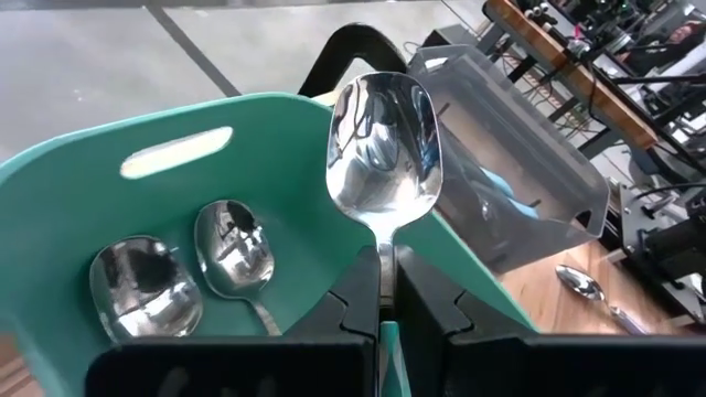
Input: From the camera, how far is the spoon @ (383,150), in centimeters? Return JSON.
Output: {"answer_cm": 11.8}
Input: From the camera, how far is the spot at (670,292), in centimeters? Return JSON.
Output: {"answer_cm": 42.8}
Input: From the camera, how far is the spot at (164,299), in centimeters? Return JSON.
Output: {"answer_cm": 14.5}
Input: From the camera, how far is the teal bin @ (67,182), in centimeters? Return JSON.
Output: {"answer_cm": 10.9}
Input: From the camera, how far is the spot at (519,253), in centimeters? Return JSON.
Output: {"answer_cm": 29.0}
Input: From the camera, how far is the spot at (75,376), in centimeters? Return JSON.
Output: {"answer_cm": 12.2}
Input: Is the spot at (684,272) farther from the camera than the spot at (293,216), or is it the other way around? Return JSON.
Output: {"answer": "spot at (684,272)"}
